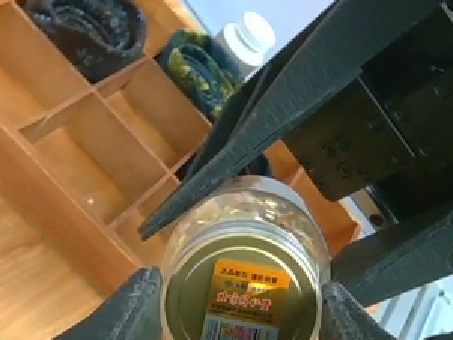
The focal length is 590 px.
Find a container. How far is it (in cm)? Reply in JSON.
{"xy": [247, 259], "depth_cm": 13.8}
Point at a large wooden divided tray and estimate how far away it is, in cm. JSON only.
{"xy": [83, 155], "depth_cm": 45.3}
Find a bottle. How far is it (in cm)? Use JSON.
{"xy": [247, 38], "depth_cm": 56.8}
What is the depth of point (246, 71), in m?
0.575
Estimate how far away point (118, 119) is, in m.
0.430
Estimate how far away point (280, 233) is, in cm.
14.5
